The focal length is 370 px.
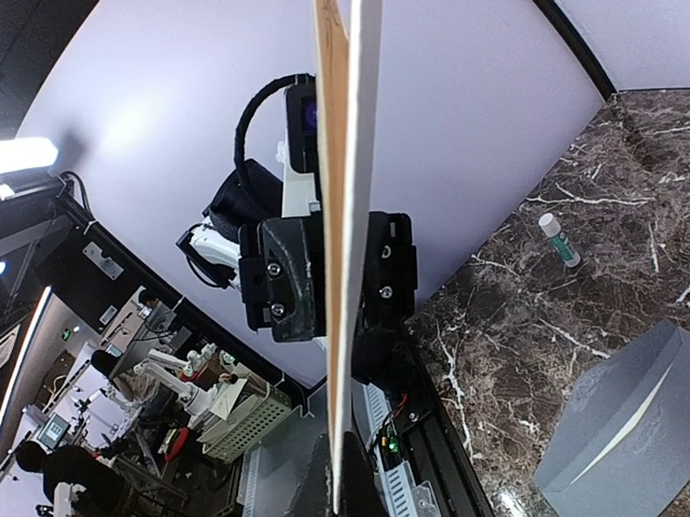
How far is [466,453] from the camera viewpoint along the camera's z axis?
0.391 metres

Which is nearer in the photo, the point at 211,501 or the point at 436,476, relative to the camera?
the point at 436,476

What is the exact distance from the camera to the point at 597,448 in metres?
0.259

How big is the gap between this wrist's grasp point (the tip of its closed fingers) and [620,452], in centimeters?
32.4

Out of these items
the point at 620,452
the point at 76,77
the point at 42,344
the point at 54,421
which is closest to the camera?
the point at 620,452

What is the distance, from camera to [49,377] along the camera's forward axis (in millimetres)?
3558

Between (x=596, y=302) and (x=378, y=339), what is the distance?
30.7cm

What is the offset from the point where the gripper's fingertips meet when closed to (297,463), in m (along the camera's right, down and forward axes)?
(-0.074, 0.345, 0.549)

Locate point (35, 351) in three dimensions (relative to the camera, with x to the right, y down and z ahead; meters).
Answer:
(-3.975, 1.224, 3.678)

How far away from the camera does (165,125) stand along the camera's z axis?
62.5 cm

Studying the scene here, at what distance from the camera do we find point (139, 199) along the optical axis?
0.662 m

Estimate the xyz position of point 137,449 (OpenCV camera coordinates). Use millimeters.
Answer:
(-1945, 1876, 2955)

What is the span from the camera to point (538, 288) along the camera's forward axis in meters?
0.485

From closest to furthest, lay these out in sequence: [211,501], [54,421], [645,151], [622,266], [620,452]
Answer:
[620,452], [622,266], [645,151], [211,501], [54,421]

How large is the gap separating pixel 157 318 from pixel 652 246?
1033 millimetres

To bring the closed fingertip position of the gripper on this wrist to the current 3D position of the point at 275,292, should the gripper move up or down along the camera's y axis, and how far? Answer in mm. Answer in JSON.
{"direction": "up", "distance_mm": 33}

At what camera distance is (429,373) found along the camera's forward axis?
55.7cm

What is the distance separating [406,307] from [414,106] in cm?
54.9

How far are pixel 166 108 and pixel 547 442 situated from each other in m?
0.787

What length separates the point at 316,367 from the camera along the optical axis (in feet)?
2.673

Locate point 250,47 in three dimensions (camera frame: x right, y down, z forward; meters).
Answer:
(-0.155, -0.390, 0.594)

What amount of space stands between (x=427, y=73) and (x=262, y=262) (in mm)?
590

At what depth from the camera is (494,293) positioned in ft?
1.841

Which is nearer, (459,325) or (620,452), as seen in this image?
(620,452)

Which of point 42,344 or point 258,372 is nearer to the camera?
point 258,372

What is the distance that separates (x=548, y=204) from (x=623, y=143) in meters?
0.188

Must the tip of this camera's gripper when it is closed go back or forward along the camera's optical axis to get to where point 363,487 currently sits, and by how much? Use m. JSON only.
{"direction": "back", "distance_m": 0.028}
